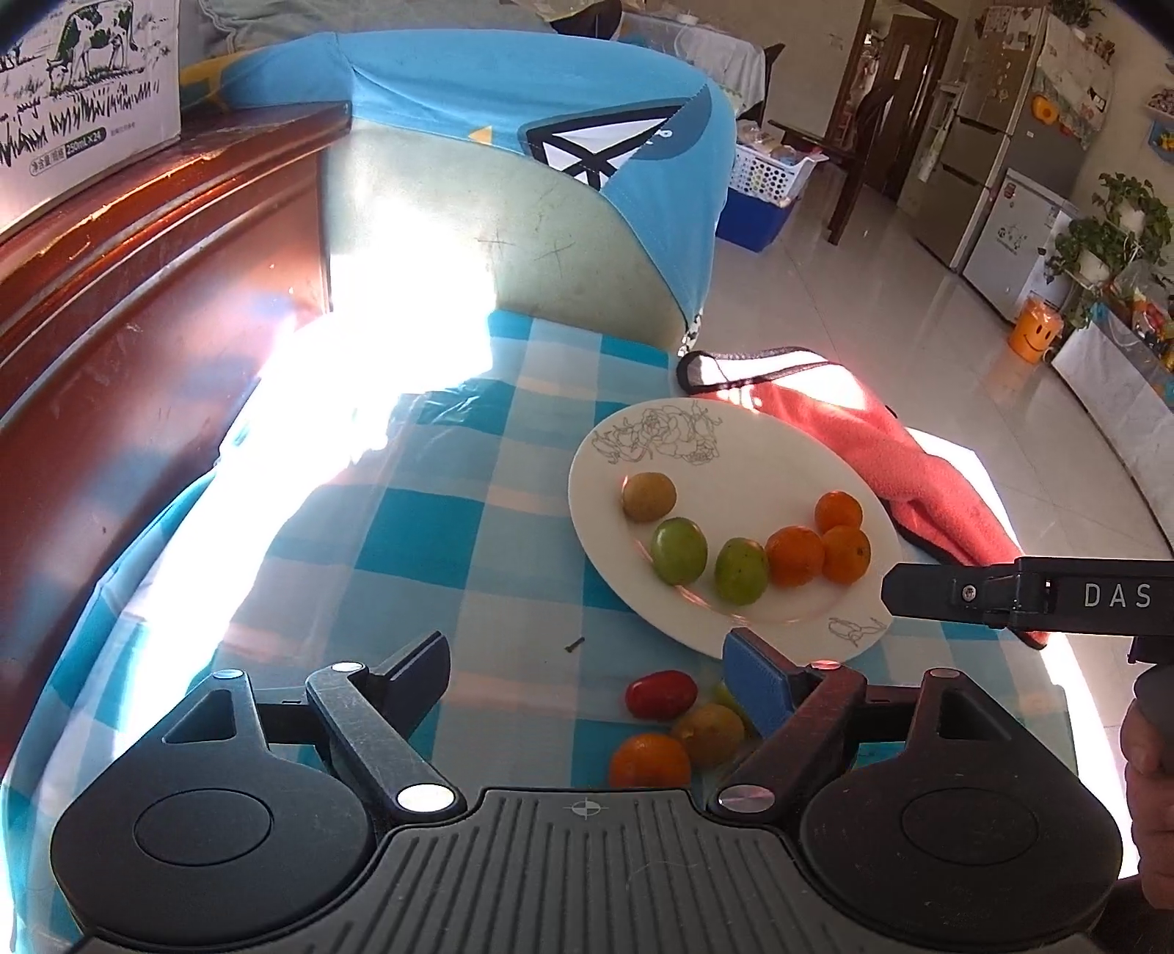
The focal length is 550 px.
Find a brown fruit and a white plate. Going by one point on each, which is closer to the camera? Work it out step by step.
Brown fruit: at (648, 497), depth ~ 28.6 cm
White plate: at (742, 456), depth ~ 35.5 cm
Comparison: 28.6 < 35.5
Answer: brown fruit
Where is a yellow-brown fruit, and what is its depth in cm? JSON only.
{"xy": [709, 732], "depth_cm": 20.4}
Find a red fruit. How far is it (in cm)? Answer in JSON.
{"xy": [660, 694], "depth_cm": 21.9}
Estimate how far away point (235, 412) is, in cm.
31.5
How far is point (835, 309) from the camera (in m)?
1.483
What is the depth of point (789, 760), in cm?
6.8
